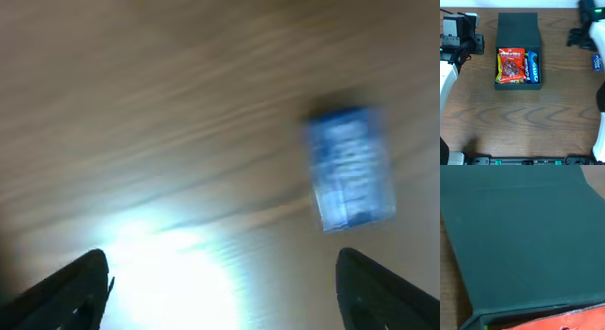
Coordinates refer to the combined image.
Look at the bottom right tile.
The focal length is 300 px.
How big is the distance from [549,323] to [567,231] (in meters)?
0.117

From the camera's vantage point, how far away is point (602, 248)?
0.328 metres

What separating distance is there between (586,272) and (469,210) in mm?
140

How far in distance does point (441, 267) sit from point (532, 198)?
0.463 feet

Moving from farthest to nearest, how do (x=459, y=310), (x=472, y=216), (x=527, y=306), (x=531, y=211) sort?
(x=531, y=211) → (x=472, y=216) → (x=459, y=310) → (x=527, y=306)

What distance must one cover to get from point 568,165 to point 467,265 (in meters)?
0.239

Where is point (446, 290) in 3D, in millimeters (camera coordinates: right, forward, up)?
(-80, 308, -45)

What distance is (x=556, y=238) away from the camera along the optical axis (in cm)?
32.7

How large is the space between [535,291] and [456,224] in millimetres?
113

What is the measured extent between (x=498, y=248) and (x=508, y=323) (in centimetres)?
7.4

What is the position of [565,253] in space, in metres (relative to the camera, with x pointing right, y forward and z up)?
(0.039, 0.309, -0.007)

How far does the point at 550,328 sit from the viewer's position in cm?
25.6

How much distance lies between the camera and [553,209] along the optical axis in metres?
0.371

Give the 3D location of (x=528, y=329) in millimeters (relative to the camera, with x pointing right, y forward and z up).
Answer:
(5, 249, -67)

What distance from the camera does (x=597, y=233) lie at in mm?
347

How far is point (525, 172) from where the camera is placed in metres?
0.410

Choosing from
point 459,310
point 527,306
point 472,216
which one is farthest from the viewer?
point 472,216

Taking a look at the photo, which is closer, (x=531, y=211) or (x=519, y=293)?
(x=519, y=293)

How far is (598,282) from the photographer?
0.943ft

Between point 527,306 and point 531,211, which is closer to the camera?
point 527,306

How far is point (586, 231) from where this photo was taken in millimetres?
347

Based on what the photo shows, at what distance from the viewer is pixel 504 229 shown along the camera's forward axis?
320 mm

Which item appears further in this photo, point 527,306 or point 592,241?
point 592,241
